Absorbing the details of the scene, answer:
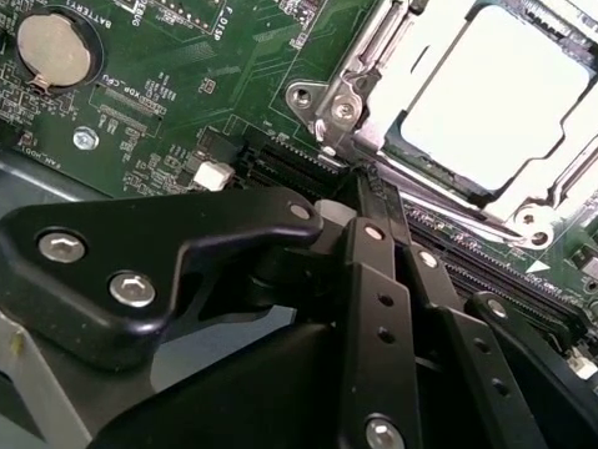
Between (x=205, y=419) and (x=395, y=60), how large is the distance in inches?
4.22

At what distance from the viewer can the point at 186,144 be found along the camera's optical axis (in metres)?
0.16

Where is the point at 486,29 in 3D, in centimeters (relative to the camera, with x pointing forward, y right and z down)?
(12.7, 4.9, -5.2)

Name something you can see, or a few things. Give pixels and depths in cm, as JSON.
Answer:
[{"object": "cpu", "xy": [496, 90], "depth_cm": 13.6}, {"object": "socket", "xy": [352, 90], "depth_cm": 14.2}]

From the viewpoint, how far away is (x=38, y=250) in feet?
0.24

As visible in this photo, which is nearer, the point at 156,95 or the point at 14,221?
the point at 14,221

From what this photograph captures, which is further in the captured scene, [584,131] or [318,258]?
[584,131]

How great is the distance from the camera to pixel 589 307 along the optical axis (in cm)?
17.9

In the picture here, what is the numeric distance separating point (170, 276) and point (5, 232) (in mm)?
24

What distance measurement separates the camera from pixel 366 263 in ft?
0.34

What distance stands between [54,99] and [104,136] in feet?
0.06

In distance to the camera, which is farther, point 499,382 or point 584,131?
point 584,131

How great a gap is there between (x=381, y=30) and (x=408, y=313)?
8.0cm

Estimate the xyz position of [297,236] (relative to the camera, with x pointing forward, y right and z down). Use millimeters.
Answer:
(108, 0, 3)

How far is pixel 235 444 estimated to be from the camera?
6.4 centimetres

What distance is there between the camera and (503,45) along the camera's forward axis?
0.13 meters

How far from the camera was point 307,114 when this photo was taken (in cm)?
15.1

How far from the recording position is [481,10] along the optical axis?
0.13m
